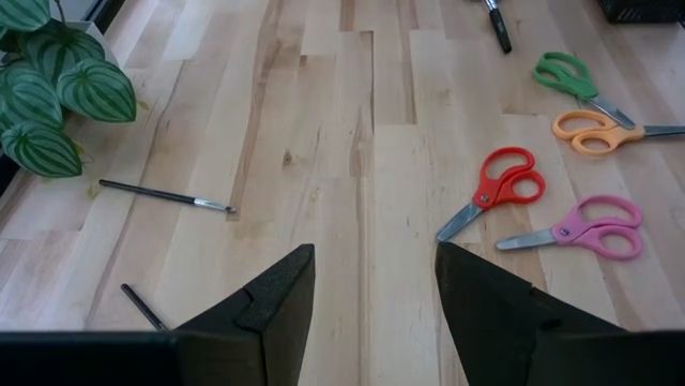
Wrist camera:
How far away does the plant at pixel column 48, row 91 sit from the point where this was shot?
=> 29.8 centimetres
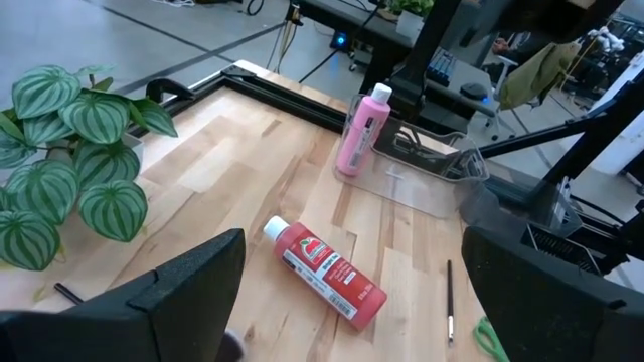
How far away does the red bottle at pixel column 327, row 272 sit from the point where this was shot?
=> 35.4 centimetres
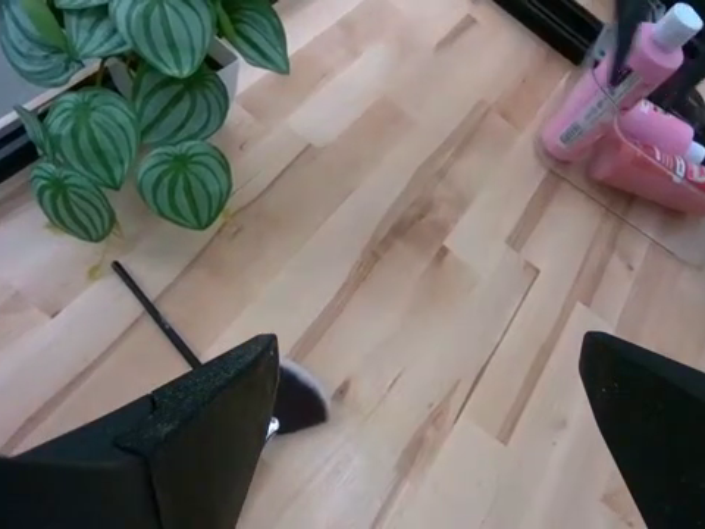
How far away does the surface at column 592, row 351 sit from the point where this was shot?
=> 9.8 centimetres
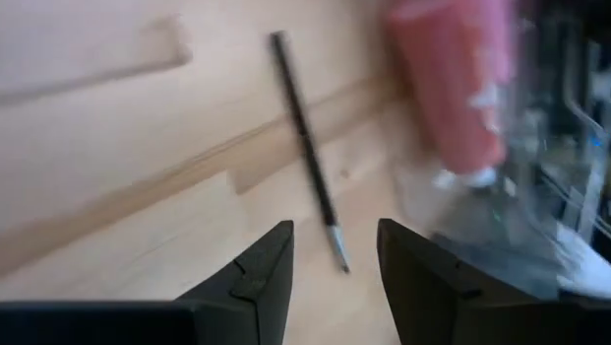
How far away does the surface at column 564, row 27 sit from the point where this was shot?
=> 27.1 centimetres
